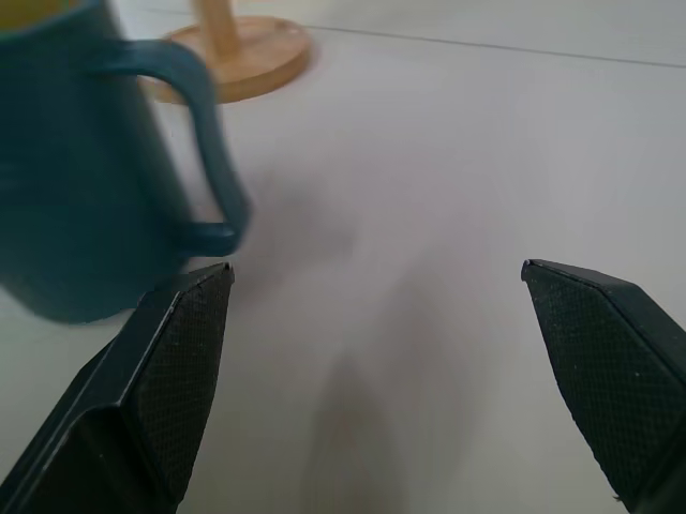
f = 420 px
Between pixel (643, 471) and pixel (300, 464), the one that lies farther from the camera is pixel (300, 464).
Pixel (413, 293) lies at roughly 15.7cm from the camera.
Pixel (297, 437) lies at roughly 12.5cm from the camera.
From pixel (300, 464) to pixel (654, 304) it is 9.6cm.
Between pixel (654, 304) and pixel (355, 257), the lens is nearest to pixel (654, 304).
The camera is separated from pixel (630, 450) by 6.5cm.
